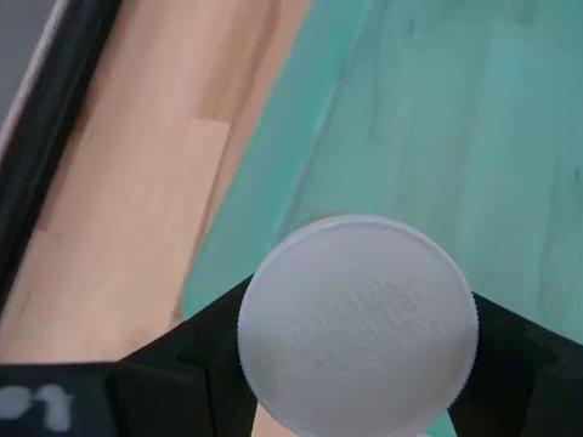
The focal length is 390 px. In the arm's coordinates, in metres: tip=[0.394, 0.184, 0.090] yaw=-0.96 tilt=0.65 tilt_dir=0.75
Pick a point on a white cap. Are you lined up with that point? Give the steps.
White cap: pixel (356, 329)
Spot straight below the gripper: (349, 292)
Offset right in the image: about 0.002 m
Offset up in the image: about -0.011 m
Image right, in the arm's axes = (cos(yaw), sin(yaw)) = (cos(-0.96), sin(-0.96)) = (0.574, -0.819)
Image up, in the arm's axes = (-sin(yaw), cos(yaw)) = (0.819, 0.574)
Move = offset right * image right + offset up * image up = 0.002 * (0.574, -0.819) + (-0.011) * (0.819, 0.574) = (-0.008, -0.008) m
New position = tip + move = (0.394, 0.184) + (-0.008, -0.008) = (0.386, 0.176) m
Distance to move = sqrt((-0.008)^2 + (-0.008)^2) = 0.011 m
Lined up (within 0.02 m)? 0.011 < 0.02, so yes
